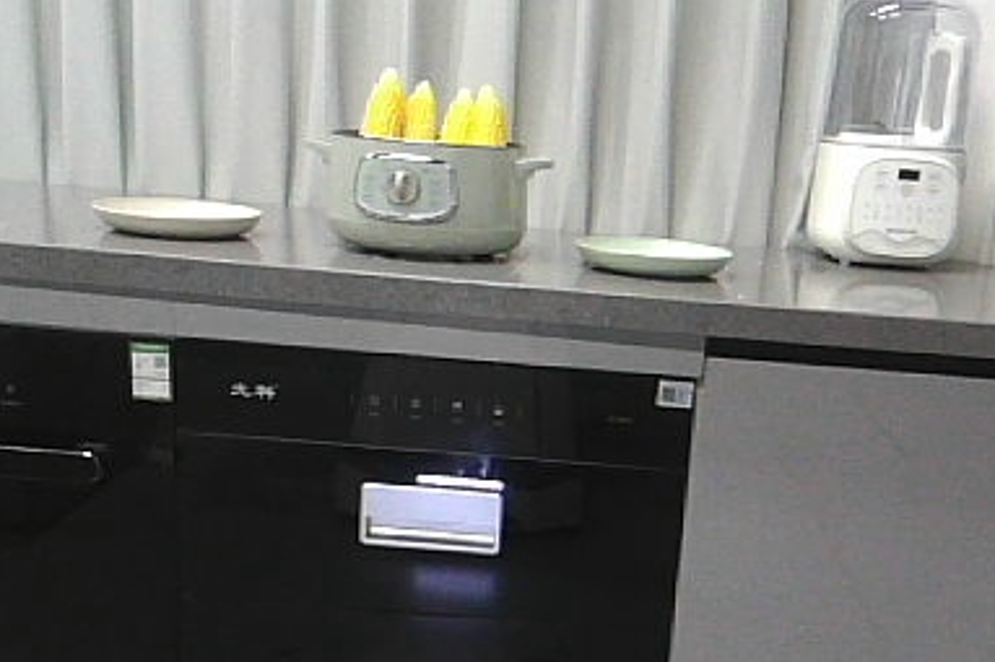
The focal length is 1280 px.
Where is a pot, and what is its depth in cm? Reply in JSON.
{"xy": [437, 201], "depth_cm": 157.2}
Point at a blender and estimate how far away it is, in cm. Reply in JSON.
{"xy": [892, 144], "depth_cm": 179.8}
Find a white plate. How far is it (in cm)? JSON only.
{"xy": [674, 255], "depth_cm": 156.3}
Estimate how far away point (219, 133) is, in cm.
195.5
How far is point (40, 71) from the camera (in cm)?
192.4
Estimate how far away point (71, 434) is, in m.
1.451
